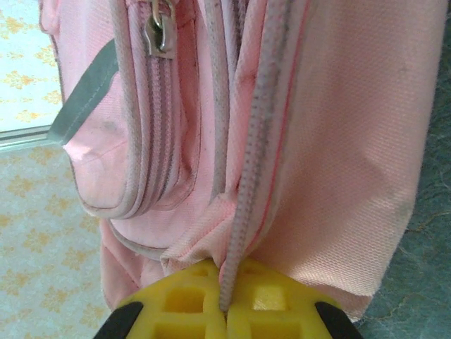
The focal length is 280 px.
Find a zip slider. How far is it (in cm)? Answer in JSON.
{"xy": [160, 31], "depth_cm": 10.9}
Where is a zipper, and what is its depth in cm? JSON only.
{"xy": [282, 27], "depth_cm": 6.6}
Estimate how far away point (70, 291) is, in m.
0.65
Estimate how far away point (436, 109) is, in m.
0.09
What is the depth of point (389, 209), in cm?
8.9
